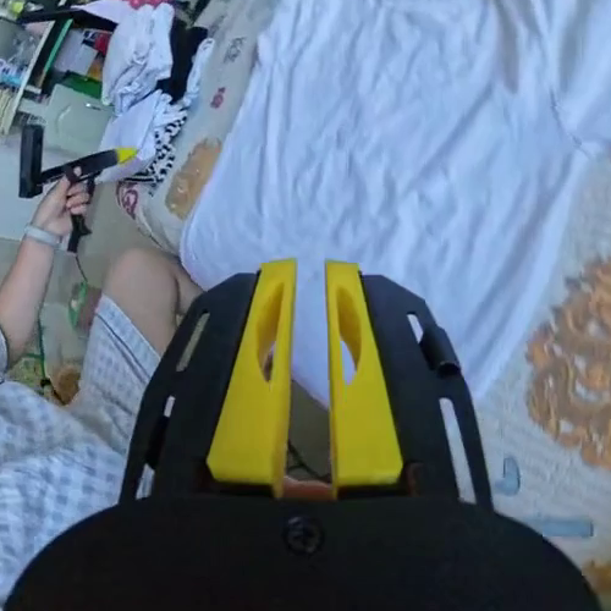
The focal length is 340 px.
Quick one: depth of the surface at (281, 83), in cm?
46.1
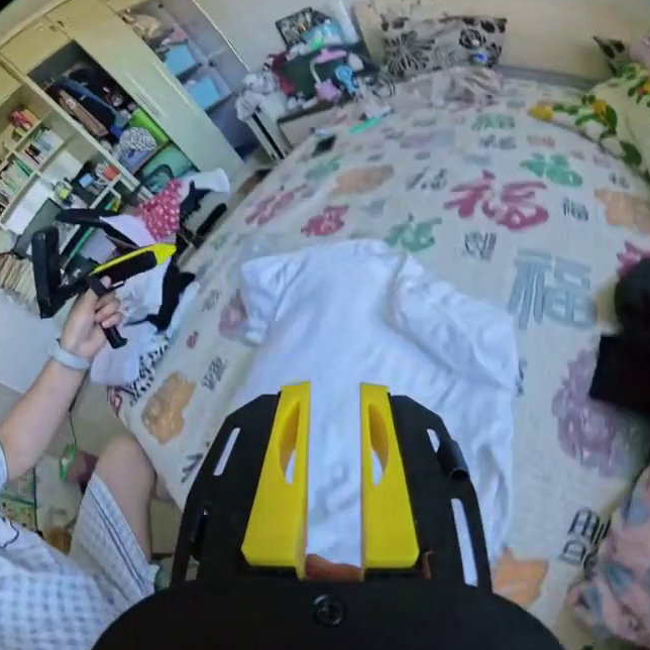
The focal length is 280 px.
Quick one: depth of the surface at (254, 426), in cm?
9.0
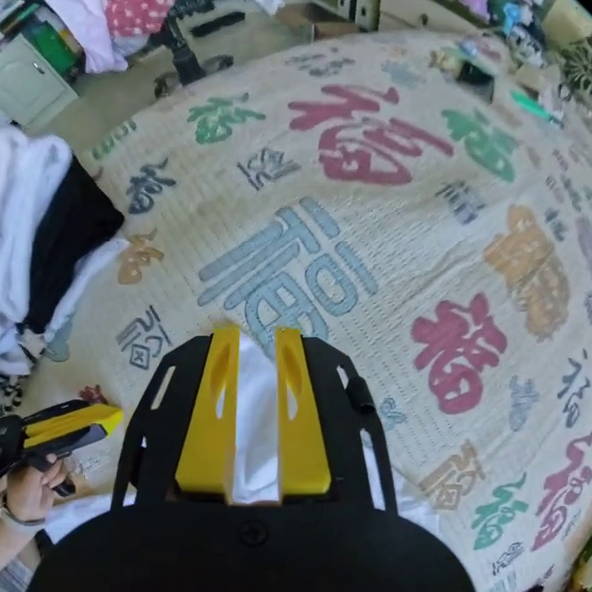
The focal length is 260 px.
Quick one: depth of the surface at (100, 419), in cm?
18.6
